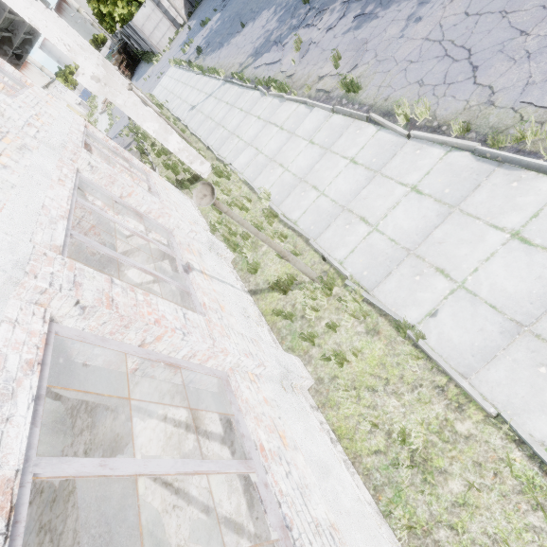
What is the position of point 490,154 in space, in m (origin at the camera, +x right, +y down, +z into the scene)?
(3.60, -1.95, 5.02)

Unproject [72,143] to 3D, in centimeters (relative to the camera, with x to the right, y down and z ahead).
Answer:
(-395, -255, 616)

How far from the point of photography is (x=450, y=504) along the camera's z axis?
11.4ft

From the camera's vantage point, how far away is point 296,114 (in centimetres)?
998

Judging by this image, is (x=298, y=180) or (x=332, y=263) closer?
(x=332, y=263)

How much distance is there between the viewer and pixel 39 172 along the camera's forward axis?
4.61m

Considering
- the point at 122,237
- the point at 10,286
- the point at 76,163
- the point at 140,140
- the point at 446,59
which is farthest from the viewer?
the point at 140,140

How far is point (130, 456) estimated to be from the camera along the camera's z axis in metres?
5.78

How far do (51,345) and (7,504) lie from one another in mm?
1292

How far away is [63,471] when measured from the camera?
6.16 feet

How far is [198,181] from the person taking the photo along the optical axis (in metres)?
12.8

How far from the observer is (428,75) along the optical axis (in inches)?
273

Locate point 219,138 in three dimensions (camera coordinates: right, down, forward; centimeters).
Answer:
(-233, -579, 1337)

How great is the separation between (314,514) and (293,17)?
17667 mm

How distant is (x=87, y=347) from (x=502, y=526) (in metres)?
4.78

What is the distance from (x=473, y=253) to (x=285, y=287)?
138 inches

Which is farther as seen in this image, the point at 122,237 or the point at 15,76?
the point at 122,237

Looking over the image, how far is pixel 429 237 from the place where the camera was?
5178 millimetres

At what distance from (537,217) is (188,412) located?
20.5 ft

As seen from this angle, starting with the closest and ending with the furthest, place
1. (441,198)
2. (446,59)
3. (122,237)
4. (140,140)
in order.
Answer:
(441,198) < (446,59) < (122,237) < (140,140)

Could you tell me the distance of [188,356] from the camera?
145 inches

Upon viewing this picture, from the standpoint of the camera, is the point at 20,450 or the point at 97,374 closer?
the point at 20,450

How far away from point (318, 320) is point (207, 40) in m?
26.0
